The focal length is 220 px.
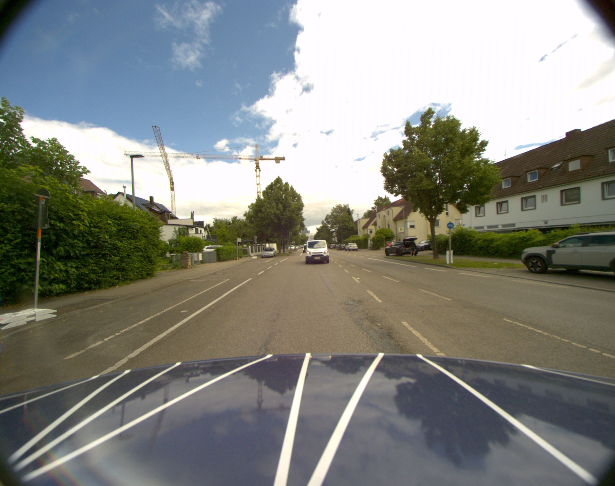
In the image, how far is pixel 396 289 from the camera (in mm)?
7717

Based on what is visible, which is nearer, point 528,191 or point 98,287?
point 98,287

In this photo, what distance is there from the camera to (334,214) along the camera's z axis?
2956 inches

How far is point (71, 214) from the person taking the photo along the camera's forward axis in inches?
272

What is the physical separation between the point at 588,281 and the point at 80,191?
1861 centimetres

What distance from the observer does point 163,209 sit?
4317cm

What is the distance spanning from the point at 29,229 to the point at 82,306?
2663 millimetres

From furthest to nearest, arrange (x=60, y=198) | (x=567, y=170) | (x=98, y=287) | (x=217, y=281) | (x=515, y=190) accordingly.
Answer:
1. (x=515, y=190)
2. (x=567, y=170)
3. (x=217, y=281)
4. (x=98, y=287)
5. (x=60, y=198)

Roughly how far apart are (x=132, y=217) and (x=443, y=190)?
1760cm

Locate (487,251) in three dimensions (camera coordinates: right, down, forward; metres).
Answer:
(13.93, 0.47, 16.84)

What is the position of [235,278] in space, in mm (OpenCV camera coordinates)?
(-3925, 1788, 11545)

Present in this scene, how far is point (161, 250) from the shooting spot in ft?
38.2

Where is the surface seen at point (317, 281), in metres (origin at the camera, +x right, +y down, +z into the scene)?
(0.40, 1.65, 9.85)

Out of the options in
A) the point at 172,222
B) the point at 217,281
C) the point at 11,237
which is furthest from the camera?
the point at 172,222

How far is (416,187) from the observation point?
45.1ft

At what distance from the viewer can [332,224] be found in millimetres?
75594

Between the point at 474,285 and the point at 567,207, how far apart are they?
68.9 feet

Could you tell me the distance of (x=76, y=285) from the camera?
7.37 meters

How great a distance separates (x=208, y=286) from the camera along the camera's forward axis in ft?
31.3

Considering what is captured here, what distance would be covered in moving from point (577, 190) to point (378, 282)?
23.4 meters

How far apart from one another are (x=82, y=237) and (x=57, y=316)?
9.69 feet

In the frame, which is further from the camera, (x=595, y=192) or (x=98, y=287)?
(x=595, y=192)

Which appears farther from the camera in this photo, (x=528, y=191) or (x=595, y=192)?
(x=528, y=191)
